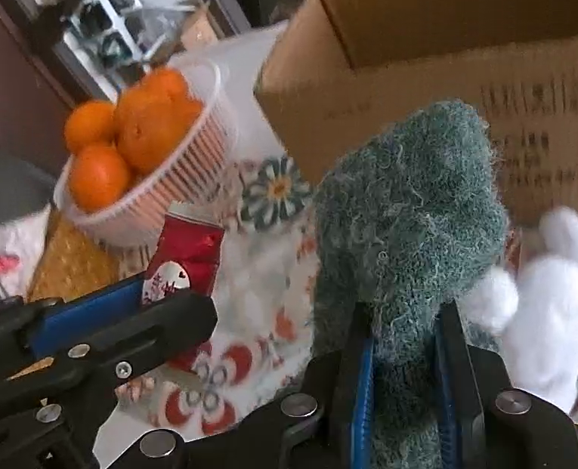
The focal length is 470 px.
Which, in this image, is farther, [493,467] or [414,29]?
[414,29]

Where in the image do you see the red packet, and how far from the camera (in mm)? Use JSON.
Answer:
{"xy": [187, 263], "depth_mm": 151}

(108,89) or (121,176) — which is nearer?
(121,176)

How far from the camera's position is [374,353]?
102 mm

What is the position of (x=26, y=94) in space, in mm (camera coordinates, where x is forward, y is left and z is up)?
(1794, 1217, 571)

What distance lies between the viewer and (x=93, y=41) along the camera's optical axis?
5.872 feet

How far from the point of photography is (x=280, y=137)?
11.86 inches

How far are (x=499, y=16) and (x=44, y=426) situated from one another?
0.38 m

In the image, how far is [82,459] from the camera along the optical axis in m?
0.09

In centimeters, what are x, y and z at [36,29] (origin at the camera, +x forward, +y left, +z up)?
(165.2, 113.8, 81.5)

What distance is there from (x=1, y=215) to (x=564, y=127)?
3.087 ft

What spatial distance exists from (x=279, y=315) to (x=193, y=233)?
23.1 centimetres

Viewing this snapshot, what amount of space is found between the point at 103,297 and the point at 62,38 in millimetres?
2020

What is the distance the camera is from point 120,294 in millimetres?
156

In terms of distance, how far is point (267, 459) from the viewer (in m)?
0.07

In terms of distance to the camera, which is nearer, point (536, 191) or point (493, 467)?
point (493, 467)

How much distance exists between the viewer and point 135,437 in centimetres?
37.5

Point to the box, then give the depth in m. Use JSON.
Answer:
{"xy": [469, 73], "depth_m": 0.211}

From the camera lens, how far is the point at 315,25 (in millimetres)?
349
